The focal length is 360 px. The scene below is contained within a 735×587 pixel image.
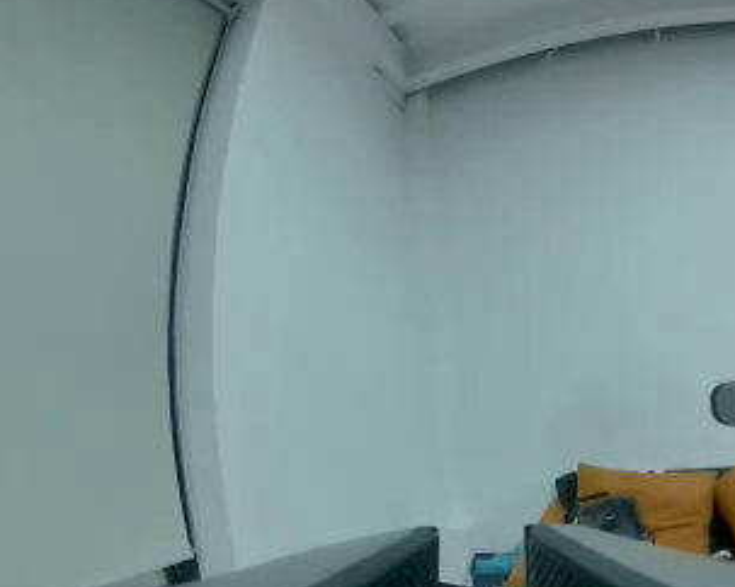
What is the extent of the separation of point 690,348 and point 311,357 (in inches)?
56.43

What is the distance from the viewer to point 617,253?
1284 mm

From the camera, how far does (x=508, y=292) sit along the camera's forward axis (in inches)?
60.67

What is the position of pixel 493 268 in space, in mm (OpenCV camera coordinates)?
(566, -125, 1599)

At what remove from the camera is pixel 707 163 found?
3.599 feet

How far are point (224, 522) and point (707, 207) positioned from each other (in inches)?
79.98

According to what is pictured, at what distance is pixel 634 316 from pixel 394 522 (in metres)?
1.332

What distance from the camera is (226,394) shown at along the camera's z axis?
37.88 inches

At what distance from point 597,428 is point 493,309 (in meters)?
0.695

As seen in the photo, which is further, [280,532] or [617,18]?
[617,18]

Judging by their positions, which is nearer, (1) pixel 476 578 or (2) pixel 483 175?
(1) pixel 476 578

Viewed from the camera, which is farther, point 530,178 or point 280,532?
point 530,178

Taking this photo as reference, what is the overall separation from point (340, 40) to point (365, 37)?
4.49 inches

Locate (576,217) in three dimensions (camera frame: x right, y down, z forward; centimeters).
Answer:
(88.4, -35.8, 141.1)

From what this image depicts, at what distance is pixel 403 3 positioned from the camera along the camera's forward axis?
159.3cm

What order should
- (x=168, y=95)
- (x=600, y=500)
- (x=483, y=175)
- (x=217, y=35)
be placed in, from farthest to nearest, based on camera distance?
1. (x=483, y=175)
2. (x=217, y=35)
3. (x=168, y=95)
4. (x=600, y=500)

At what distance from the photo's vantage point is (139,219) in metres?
1.042

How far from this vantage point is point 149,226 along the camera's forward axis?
3.496ft

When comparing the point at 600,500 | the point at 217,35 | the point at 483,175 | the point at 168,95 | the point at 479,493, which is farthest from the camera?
the point at 483,175

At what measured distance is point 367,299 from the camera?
1.516 metres

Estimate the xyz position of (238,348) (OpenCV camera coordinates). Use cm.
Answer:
(-35.7, 14.4, 102.2)

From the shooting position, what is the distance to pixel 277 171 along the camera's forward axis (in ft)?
4.053

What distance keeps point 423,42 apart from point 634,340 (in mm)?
1852
